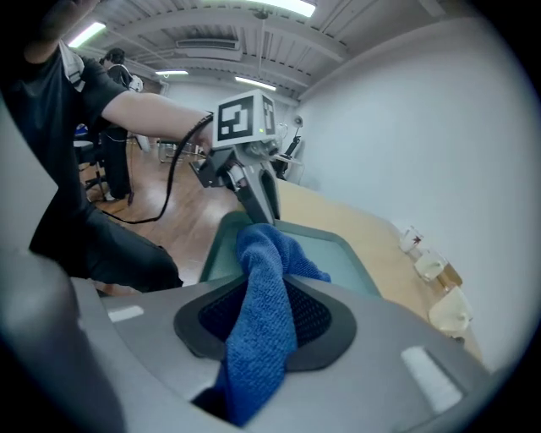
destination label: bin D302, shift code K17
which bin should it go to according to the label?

bin D302

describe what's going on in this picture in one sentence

a blue cloth is being held over a green tray by grippers, with a person in dark clothes working one of them by a table next to a white wall.

Distance of the cloth at pixel (263, 292) from camera < 10 centimeters?

yes

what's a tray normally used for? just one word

carrying

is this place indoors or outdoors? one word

indoors

Who's closer to the camera, point (375, 221) or point (323, 297)?

point (323, 297)

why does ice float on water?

ice is less dense than liquid water because water expands when it freezes.

Give the 3D distance separating the cloth at pixel (263, 292) and point (375, 221). (in cm)

68.3 centimeters

